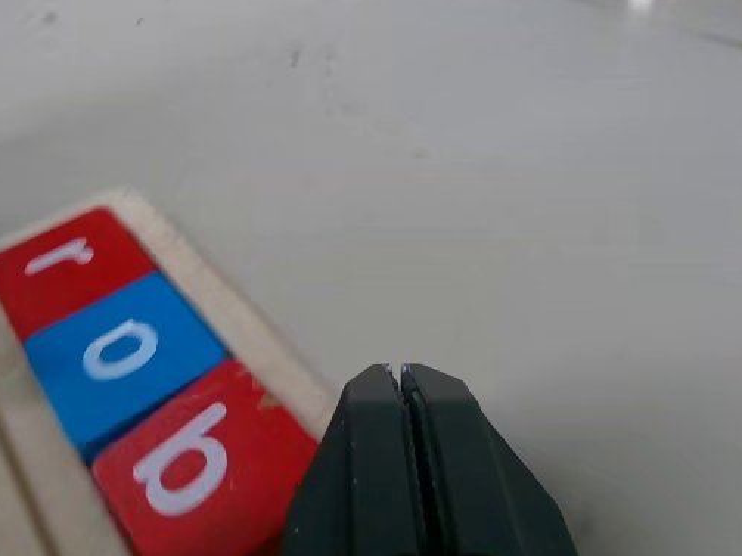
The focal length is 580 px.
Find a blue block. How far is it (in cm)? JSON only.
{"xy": [106, 365], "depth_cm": 11.0}
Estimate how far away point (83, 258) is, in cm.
13.1
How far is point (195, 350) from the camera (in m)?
0.110
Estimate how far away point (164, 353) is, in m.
0.110
